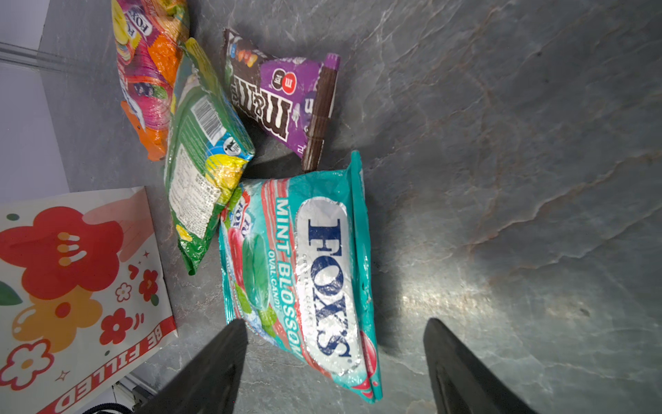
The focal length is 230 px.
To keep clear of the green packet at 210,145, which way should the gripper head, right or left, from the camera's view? Right.
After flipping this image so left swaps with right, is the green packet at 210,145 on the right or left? Right.
